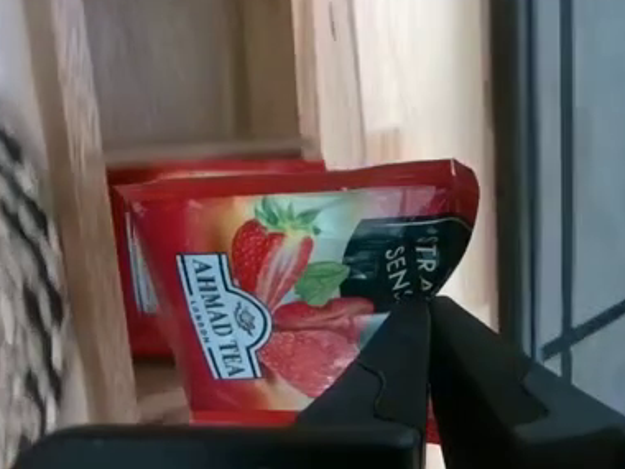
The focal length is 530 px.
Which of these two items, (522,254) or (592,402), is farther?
(522,254)

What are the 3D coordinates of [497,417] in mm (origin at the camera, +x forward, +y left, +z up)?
(61, -22, -21)

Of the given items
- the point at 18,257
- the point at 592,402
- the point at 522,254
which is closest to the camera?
the point at 592,402

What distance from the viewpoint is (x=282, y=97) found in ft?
0.629

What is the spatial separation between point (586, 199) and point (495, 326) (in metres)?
1.644

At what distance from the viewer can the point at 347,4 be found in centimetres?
23.9

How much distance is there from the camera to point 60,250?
7.61 inches

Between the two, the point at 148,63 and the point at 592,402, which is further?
the point at 148,63

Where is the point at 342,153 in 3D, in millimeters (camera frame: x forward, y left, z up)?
(251, -15, 38)

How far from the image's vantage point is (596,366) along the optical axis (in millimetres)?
1959

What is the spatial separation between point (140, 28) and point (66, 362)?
0.119 metres

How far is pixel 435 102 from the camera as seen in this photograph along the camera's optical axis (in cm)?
27.6

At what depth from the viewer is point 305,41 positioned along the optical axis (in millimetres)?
232

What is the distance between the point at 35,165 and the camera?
0.185 m

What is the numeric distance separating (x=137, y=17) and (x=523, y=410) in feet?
0.589

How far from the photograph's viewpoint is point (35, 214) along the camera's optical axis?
0.614 feet

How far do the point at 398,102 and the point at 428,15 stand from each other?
0.048 m

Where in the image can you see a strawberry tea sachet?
(300,293)
